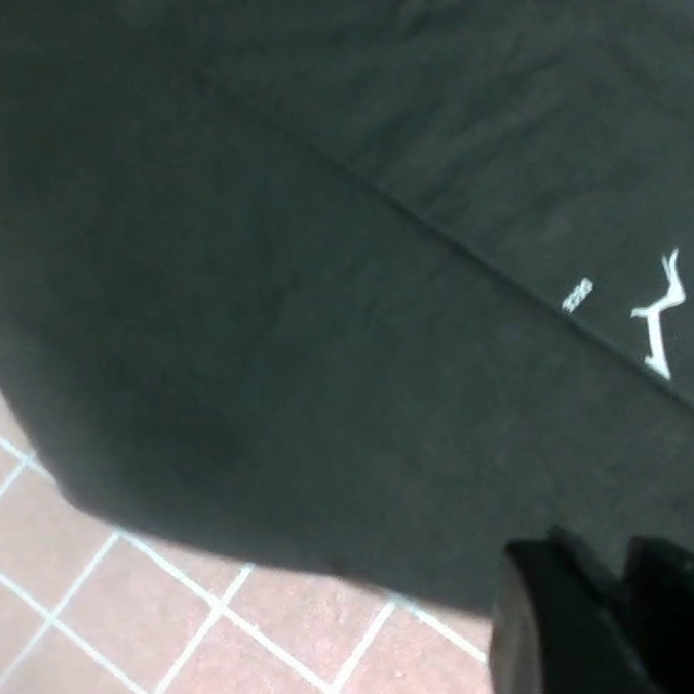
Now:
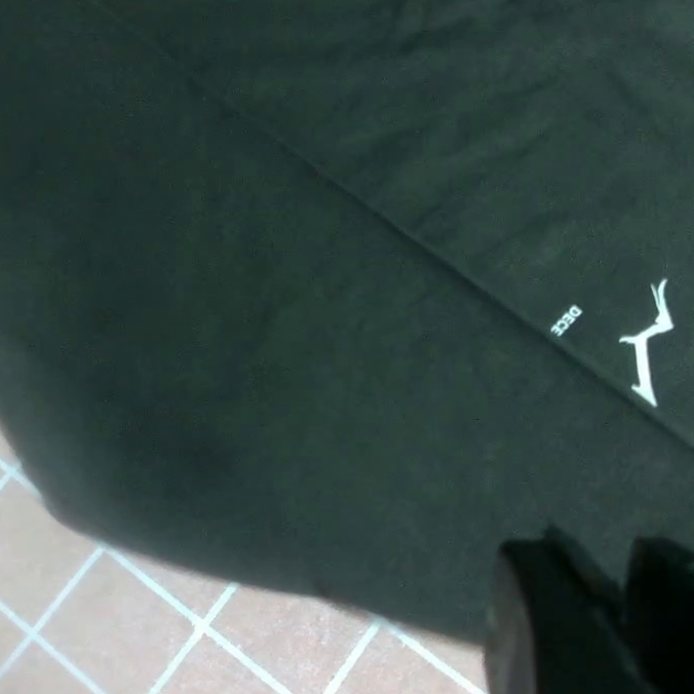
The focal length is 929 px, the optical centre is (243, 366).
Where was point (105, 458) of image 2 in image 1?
[119, 444]
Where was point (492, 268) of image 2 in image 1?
[501, 245]
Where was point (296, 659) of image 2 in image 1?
[313, 637]
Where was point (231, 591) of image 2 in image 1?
[247, 572]
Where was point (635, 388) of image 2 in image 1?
[649, 361]
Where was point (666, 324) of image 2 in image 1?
[678, 296]
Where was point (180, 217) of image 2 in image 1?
[188, 204]
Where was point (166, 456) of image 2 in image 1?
[180, 440]
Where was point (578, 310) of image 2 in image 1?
[589, 285]
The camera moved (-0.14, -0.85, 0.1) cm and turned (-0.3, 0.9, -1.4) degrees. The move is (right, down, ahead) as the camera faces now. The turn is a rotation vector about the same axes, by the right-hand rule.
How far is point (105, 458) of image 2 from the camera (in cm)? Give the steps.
Same point in image 1: (119, 444)
Lens distortion: small
Corrected for the turn = (119, 444) rotated by (0.3, -0.9, 1.4) degrees = (102, 436)
Parallax in y = 436 - 458 = -22 px
Pixels from centre = 436 - 366 = 70 px
Depth = (focal length * move down - pixels from centre * move ahead) / parallax = (929 * (-0.85) - 70 * 0.1) / (-22) = (-789.65 - 7) / (-22) = -796.65 / (-22) = 36.2 cm
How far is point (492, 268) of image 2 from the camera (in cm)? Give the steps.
Same point in image 1: (501, 245)
Lens distortion: small
Corrected for the turn = (501, 245) rotated by (0.3, -0.9, 1.4) degrees = (488, 247)
Parallax in y = 247 - 268 = -21 px
Pixels from centre = 247 - 366 = -119 px
Depth = (focal length * move down - pixels from centre * move ahead) / parallax = (929 * (-0.85) - (-119) * 0.1) / (-21) = (-789.65 - (-11.9)) / (-21) = -777.75 / (-21) = 37.0 cm
